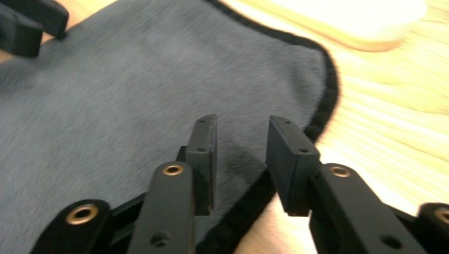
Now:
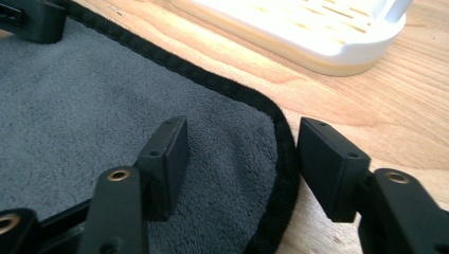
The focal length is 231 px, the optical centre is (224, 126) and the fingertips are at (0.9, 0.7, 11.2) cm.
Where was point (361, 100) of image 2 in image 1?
[386, 67]
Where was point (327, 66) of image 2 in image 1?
[359, 41]
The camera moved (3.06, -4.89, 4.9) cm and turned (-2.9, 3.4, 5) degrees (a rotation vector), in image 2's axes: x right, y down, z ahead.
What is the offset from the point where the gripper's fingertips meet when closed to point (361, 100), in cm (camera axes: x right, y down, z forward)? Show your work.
In image 1: (386, 67)
Lens distortion: small
Corrected for the turn = (386, 67) rotated by (2.9, -3.4, -5) degrees = (363, 44)
Shift in y = 44 − 100 = -56 px
Pixels from centre = 44 − 126 = -82 px
Depth = (focal length × move down − pixels from centre × move ahead) ÷ shift = (231 × (-4.89) − (-82) × 4.9) ÷ (-56) = (-1129.59 − (-401.8)) ÷ (-56) = -727.79 ÷ (-56) = 13.0 cm
Right of the camera = (x − centre x) × depth ÷ focal length = (361 − 224) × 13.0 ÷ 231 = 7.7 cm
Down from the camera = (y − centre y) × depth ÷ focal length = (100 − 126) × 13.0 ÷ 231 = -1.5 cm
Offset = (right, down, depth) − fingertips = (7.7, -1.5, 13.0) − (0.9, 0.7, 11.2) = (6.8, -2.2, 1.8) cm
Between the fingers? no
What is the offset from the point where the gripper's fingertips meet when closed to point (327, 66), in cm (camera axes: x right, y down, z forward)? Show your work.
In image 1: (359, 41)
Lens distortion: small
Corrected for the turn = (359, 41) rotated by (2.9, -3.4, -5) degrees = (336, 20)
Shift in y = 20 − 66 = -46 px
Pixels from centre = 20 − 126 = -106 px
Depth = (focal length × move down − pixels from centre × move ahead) ÷ shift = (231 × (-4.89) − (-106) × 4.9) ÷ (-46) = (-1129.59 − (-519.4)) ÷ (-46) = -610.19 ÷ (-46) = 13.3 cm
Right of the camera = (x − centre x) × depth ÷ focal length = (327 − 224) × 13.3 ÷ 231 = 5.9 cm
Down from the camera = (y − centre y) × depth ÷ focal length = (66 − 126) × 13.3 ÷ 231 = -3.5 cm
Offset = (right, down, depth) − fingertips = (5.9, -3.5, 13.3) − (0.9, 0.7, 11.2) = (5.0, -4.2, 2.1) cm
Between the fingers? no
